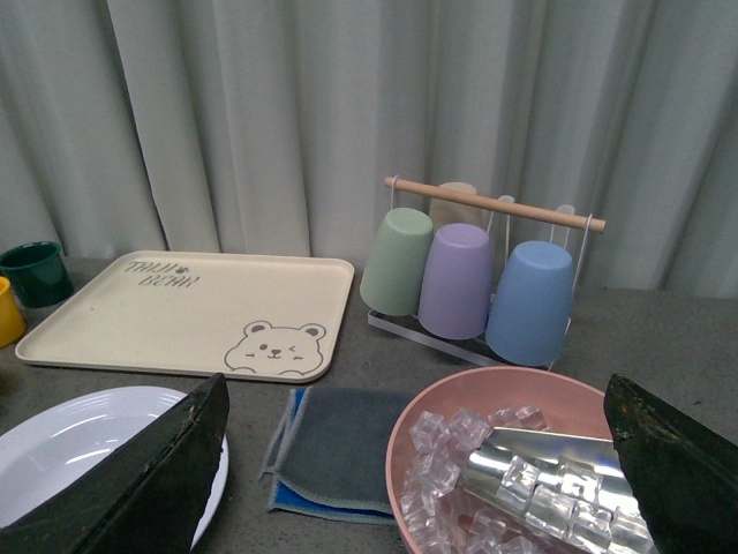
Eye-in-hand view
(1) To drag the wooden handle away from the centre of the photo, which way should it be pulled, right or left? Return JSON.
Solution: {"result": "right"}
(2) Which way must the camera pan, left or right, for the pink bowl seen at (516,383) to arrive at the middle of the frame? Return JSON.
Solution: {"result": "right"}
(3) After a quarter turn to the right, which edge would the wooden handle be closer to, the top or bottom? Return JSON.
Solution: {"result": "bottom"}
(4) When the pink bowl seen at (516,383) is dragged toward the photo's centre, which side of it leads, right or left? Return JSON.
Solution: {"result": "left"}
